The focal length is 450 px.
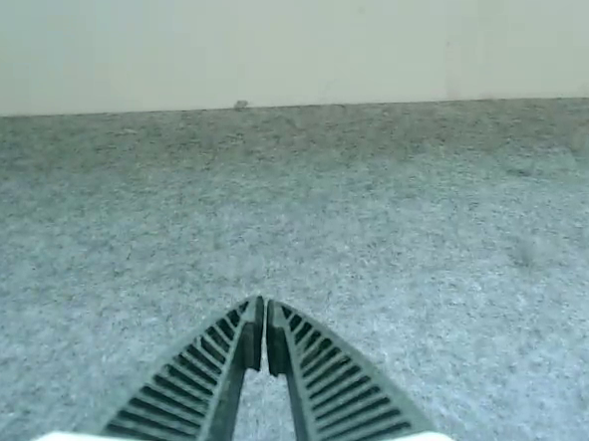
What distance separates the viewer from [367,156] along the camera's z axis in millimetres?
360

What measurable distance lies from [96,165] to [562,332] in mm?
331

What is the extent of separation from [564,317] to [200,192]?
239mm

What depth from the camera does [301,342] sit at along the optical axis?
0.360ft

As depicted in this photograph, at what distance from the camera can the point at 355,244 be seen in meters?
0.283

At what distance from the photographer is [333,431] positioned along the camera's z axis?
0.271 ft

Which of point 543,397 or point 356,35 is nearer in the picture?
point 543,397

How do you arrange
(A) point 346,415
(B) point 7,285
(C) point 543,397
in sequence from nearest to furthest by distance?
(A) point 346,415 → (C) point 543,397 → (B) point 7,285

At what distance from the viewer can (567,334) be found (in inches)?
9.10

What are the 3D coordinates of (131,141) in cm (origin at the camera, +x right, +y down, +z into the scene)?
(-13.6, -6.6, 37.7)

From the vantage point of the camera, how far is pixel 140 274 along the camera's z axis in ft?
0.865

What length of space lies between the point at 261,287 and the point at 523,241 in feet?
0.552

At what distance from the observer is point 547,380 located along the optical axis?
0.211 m

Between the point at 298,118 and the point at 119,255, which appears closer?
the point at 119,255

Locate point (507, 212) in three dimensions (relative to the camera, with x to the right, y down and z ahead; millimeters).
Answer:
(146, -5, 307)

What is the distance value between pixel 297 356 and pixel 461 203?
0.244 metres

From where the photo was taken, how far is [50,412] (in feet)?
0.657

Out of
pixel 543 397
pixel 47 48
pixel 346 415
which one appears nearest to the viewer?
pixel 346 415

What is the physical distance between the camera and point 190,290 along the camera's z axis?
0.834 ft

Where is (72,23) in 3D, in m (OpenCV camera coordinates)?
(-0.181, -0.161, 0.369)

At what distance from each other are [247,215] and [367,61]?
19.9 cm

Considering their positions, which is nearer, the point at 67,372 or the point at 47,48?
the point at 67,372

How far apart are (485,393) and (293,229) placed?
14.5 cm
